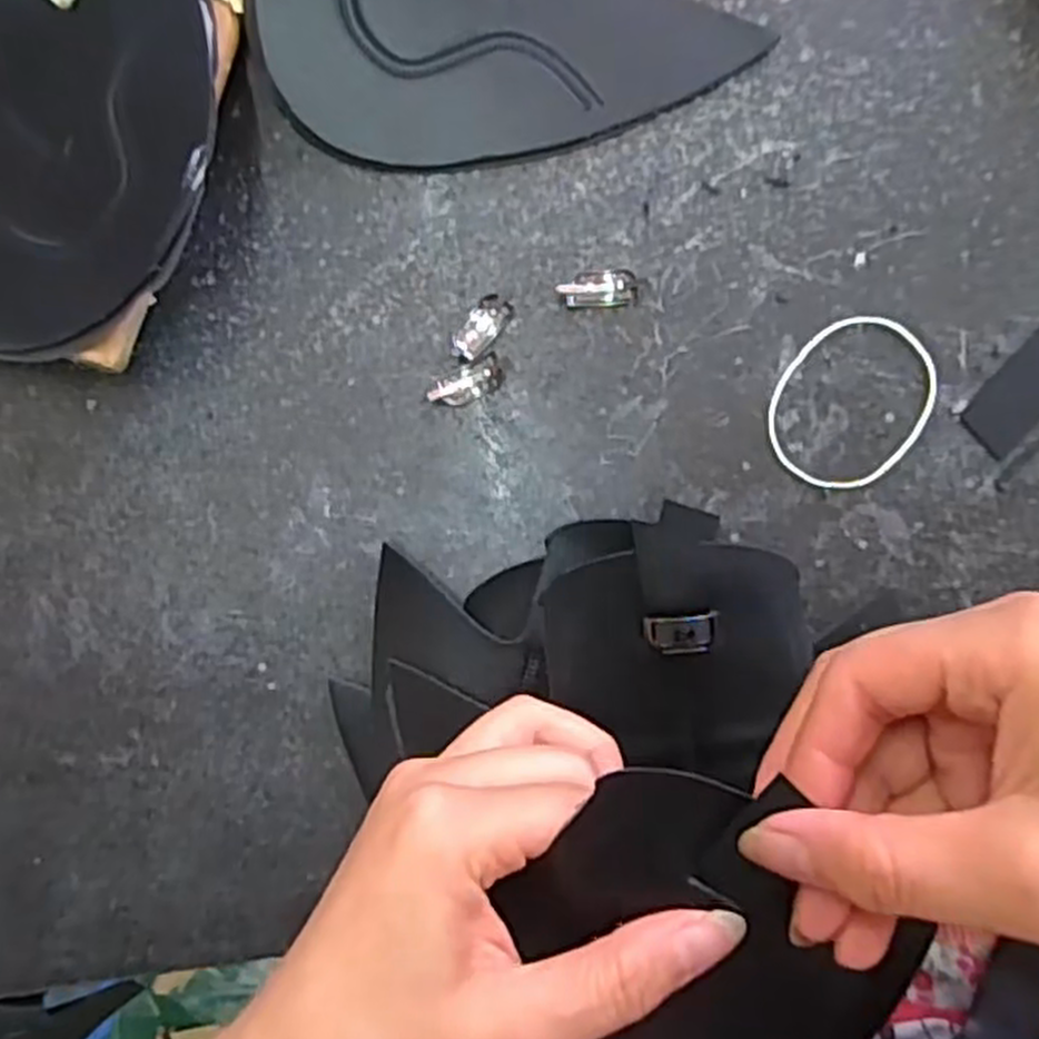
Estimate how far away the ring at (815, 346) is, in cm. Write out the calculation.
Endpoints: (852, 316), (852, 491)
Actual size: about 6.0 cm
Size in the image = 491 - 316 = 175 px
Focal length: about 890 px
Distance from the camera = focal length * actual size / size in the image = 890 * 6.0 / 175 = 30.5 cm
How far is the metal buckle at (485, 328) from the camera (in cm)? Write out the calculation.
Endpoints: (502, 298), (459, 361)
Actual size: about 2.8 cm
Size in the image = sqrt((502 - 459)^2 + (361 - 298)^2) = 76 px
Distance from the camera = focal length * actual size / size in the image = 890 * 2.8 / 76 = 32.8 cm
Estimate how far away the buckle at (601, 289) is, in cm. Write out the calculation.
Endpoints: (555, 293), (638, 286)
Actual size: about 2.9 cm
Size in the image = sqrt((638 - 555)^2 + (293 - 286)^2) = 83 px
Distance from the camera = focal length * actual size / size in the image = 890 * 2.9 / 83 = 31.1 cm
